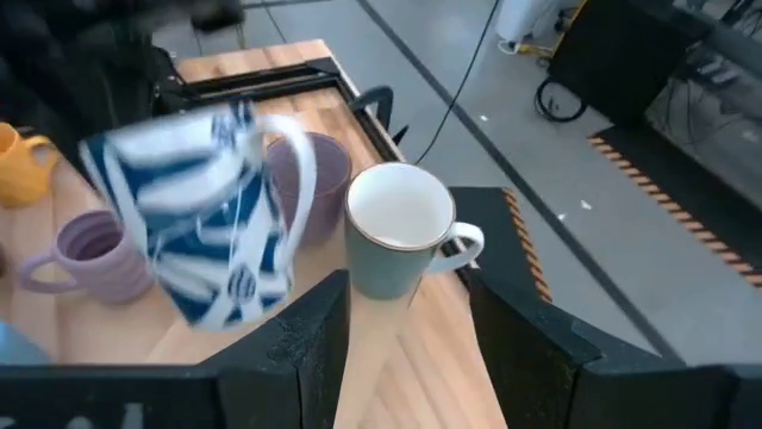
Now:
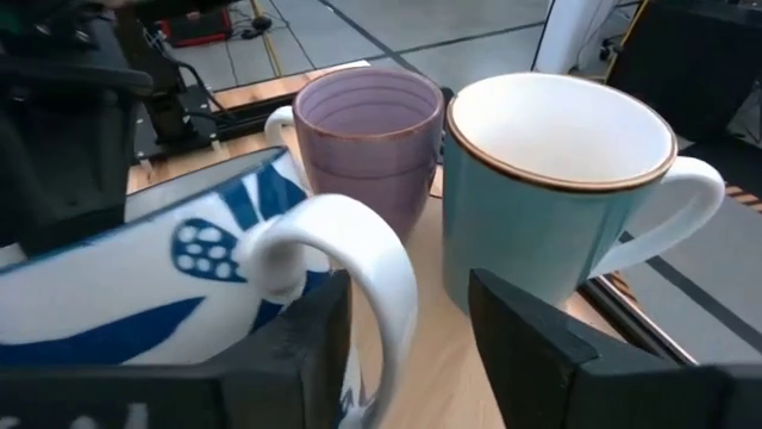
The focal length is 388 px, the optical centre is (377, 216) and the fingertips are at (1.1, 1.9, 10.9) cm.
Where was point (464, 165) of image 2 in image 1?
[352, 229]
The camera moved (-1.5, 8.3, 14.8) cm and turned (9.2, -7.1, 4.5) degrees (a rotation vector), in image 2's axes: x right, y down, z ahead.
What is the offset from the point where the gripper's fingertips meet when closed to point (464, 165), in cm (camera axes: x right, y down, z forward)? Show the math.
Same point in image 1: (352, 229)
Lens distortion: small
With the camera's turn undone = (352, 229) rotated by (-9.2, 7.1, -4.5) degrees = (404, 292)
Shift in y = 292 - 165 = 127 px
Pixels from centre = 292 - 216 = 76 px
Depth = (focal length * move down - pixels from centre * move ahead) / shift = (388 * 8.3 - 76 * 14.8) / 127 = (3220.4 - 1124.8) / 127 = 2095.6 / 127 = 16.5 cm
Right of the camera = (x - centre x) * depth / focal length = (464 - 377) * 16.5 / 388 = 3.7 cm
Down from the camera = (y - centre y) * depth / focal length = (165 - 216) * 16.5 / 388 = -2.2 cm
From the fingertips = (right, down, depth) - fingertips = (3.7, -2.2, 16.5) - (1.1, 1.9, 10.9) = (2.6, -4.1, 5.6) cm
Between the fingers? no
